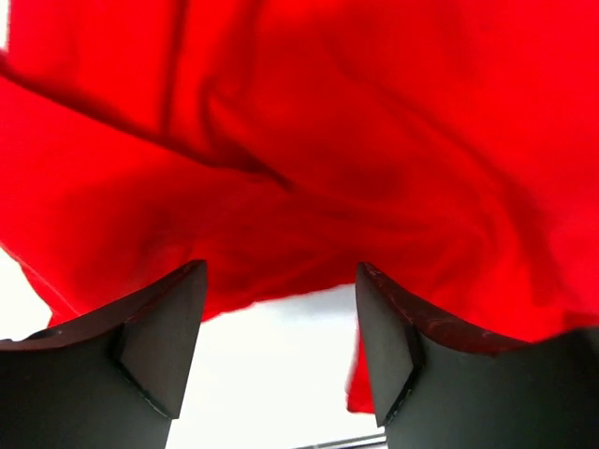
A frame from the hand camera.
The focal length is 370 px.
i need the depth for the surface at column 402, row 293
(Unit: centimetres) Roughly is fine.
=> 11 centimetres
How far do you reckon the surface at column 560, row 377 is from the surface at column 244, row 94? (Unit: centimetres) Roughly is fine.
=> 13 centimetres
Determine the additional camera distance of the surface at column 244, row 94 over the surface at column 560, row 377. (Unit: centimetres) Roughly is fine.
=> 10 centimetres
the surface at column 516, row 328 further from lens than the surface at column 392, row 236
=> yep
